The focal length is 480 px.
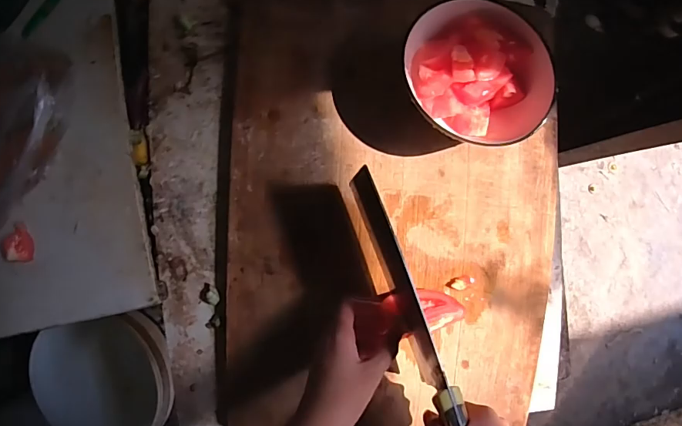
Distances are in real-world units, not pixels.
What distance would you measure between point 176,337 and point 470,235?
32.8 cm

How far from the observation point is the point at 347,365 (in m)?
0.364

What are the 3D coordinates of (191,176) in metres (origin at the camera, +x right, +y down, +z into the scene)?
(-0.154, -0.041, 0.478)

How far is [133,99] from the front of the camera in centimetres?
49.0

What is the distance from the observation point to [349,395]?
0.353 m

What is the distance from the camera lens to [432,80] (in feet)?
1.350

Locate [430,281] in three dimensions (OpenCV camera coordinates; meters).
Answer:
(0.090, 0.067, 0.467)

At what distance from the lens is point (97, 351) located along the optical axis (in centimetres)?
116.7

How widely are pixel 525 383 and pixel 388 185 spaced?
26.3 cm

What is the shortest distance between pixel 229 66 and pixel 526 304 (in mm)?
397

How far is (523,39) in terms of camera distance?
40.2 centimetres

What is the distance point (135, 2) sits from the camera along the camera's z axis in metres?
0.494

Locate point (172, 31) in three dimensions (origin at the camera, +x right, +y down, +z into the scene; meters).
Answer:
(-0.181, -0.213, 0.483)

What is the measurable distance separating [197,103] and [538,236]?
0.383 meters

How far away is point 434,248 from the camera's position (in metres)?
0.467

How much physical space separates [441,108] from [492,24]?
9.7 centimetres

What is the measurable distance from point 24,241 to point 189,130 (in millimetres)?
212

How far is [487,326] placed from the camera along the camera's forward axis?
1.542 ft
